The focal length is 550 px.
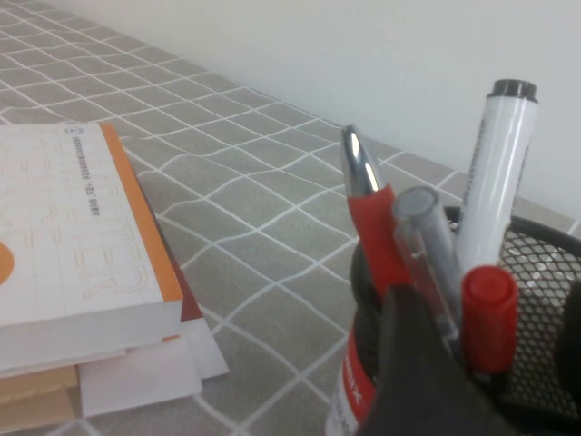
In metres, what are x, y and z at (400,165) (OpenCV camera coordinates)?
(0.103, -0.051, 0.483)

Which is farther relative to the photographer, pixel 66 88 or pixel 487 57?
pixel 66 88

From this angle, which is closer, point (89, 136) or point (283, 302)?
point (283, 302)

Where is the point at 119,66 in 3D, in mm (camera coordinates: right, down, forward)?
(-179, -172, 603)

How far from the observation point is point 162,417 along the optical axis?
0.739 ft

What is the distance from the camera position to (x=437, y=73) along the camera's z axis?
1.546ft

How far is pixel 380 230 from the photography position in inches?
4.52

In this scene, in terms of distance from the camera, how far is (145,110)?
508 millimetres

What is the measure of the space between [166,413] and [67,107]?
0.35 meters

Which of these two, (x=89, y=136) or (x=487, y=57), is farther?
(x=487, y=57)

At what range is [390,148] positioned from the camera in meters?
0.51

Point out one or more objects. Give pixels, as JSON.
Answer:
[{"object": "red-capped pen", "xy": [489, 313]}]

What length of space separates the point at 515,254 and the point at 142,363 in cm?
16.2

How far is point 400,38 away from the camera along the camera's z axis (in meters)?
0.48

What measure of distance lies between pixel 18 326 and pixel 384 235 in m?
0.14

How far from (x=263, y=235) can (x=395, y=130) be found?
0.728ft

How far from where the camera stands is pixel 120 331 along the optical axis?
0.22m

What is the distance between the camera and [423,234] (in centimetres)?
10.5
